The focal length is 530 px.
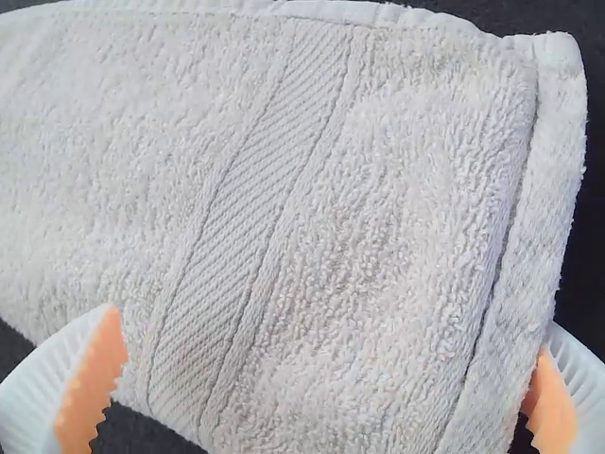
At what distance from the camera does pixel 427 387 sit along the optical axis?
10.7 cm

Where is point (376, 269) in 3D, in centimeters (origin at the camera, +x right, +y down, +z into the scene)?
(1.6, 0.8, 12.7)

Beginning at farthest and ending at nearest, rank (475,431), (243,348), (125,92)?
(125,92) > (243,348) > (475,431)

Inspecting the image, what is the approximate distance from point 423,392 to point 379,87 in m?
0.085

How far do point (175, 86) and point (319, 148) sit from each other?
62 mm

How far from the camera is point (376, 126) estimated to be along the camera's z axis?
139 millimetres

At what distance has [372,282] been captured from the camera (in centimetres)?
12.7

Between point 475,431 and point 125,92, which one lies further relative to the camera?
point 125,92

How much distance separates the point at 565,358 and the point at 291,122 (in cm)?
9.9

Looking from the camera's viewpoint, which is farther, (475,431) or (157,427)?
(157,427)

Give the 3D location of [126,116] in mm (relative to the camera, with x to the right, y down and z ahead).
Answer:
(-65, -43, 170)

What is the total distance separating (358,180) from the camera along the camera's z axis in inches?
5.30

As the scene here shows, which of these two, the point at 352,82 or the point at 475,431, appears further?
the point at 352,82

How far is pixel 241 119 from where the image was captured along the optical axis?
15.3 centimetres

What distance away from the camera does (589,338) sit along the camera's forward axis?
0.115 metres

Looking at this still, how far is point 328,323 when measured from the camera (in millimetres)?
127

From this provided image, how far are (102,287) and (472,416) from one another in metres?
0.114

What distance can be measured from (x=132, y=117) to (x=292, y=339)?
0.319 feet

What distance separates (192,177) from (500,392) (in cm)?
10.5

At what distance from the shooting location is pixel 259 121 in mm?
151

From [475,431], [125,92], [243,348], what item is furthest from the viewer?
[125,92]

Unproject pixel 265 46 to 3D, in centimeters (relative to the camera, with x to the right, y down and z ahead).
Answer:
(-1.4, -6.2, 15.9)

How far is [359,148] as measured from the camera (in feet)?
0.453
